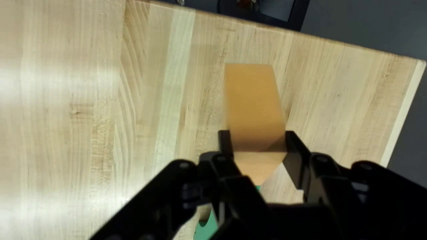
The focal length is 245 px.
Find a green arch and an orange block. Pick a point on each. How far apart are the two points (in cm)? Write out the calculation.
Green arch: pixel (205, 229), depth ≈ 33.7 cm
Orange block: pixel (255, 103), depth ≈ 16.7 cm
Difference across the image ≈ 16.7 cm
Depth difference = 33.7 - 16.7 = 17.0 cm
Straight-line distance = √(difference across the image² + depth difference²) = √(16.7² + 17.0²) = 23.8 cm
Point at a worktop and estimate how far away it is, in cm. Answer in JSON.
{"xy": [100, 134], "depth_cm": 31.0}
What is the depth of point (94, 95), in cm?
29.5
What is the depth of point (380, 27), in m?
1.381
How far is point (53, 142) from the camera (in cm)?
30.1
